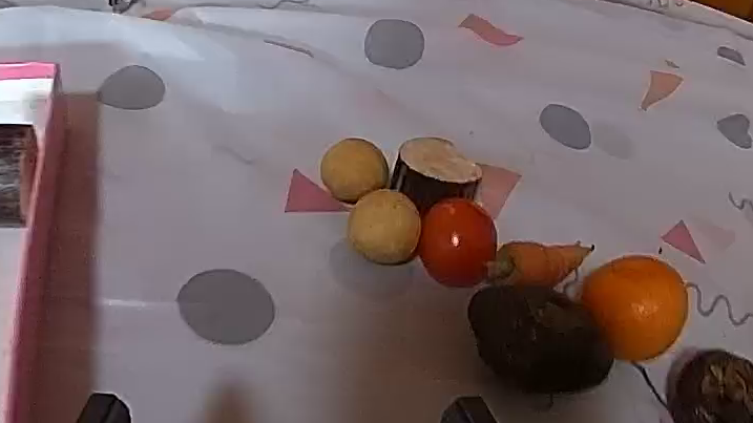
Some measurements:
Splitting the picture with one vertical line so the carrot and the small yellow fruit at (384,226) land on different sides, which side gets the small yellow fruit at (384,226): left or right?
left
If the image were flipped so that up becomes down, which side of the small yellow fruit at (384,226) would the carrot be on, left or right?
right
